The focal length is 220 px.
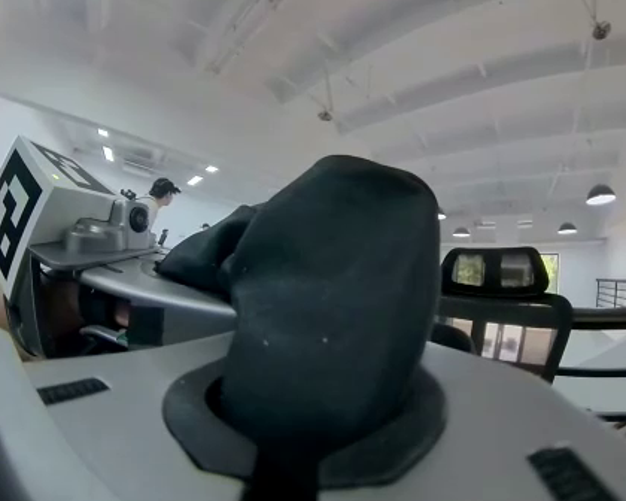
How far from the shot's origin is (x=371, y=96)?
9.712ft

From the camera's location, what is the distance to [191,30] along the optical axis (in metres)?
1.68

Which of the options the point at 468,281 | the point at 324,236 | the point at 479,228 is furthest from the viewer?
the point at 479,228

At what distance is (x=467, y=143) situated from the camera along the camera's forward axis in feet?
11.36

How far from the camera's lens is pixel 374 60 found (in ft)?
7.38

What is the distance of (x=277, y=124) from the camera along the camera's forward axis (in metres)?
3.46

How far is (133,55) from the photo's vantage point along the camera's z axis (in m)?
1.77

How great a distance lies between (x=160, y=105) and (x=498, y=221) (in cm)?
753.7

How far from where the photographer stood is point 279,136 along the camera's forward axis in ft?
11.88

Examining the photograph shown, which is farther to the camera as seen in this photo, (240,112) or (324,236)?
(240,112)

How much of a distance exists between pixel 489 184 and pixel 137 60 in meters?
6.88

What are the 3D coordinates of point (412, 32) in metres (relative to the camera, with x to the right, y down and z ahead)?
(1.117, -2.367, 1.650)

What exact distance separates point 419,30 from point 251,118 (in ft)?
9.02

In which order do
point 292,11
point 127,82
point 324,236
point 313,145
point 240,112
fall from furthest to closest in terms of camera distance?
point 313,145
point 240,112
point 127,82
point 292,11
point 324,236

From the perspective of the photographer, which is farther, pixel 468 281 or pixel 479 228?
pixel 479 228

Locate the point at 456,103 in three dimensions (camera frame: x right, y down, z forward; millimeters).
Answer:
(2298, -2231, 2693)

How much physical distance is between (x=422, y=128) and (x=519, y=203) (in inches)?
131.04

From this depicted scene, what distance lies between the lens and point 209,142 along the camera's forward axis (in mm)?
3088

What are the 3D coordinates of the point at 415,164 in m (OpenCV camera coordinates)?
(2.250, -1.821, 4.411)

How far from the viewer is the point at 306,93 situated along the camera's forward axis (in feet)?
9.54

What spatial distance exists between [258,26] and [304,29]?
54.4 centimetres

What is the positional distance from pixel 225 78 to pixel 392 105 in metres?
2.71

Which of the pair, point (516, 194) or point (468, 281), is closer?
point (468, 281)
